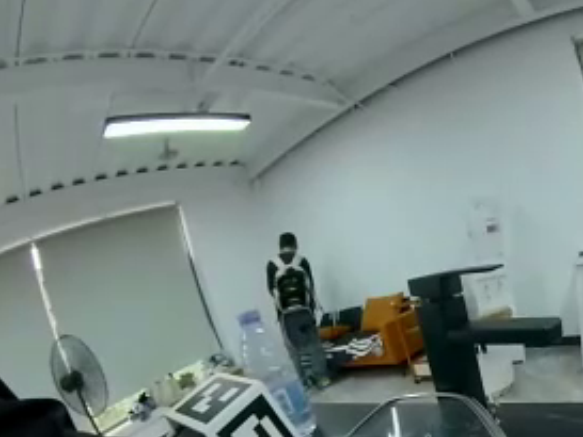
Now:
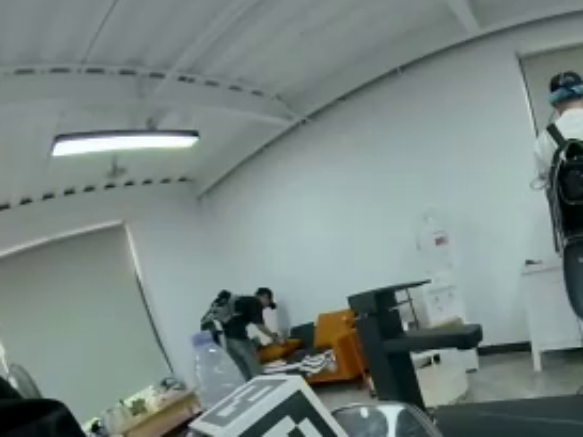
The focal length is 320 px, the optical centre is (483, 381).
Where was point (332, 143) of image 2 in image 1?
[384, 128]
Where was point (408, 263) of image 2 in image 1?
[463, 249]
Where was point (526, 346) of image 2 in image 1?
[576, 340]
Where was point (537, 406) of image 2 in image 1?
out of view
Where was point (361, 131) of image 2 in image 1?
[415, 116]
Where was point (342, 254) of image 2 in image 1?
[393, 239]
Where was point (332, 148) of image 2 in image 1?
[384, 133]
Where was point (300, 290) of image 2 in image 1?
[351, 274]
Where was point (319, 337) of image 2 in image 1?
[366, 321]
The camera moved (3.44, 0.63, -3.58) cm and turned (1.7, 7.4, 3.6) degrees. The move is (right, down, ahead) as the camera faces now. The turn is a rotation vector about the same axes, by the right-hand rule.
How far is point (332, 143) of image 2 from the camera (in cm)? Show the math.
In image 1: (384, 128)
Lens distortion: too large to triangulate
Depth ≈ 248.2 cm
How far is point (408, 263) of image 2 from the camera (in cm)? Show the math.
In image 1: (463, 249)
Lens distortion: small
With the camera's turn undone = (463, 249) rotated by (-1.7, -7.4, -3.6) degrees = (413, 261)
Shift in x = 413 - 408 = 5 px, too small to triangulate
Depth ≈ 279.0 cm
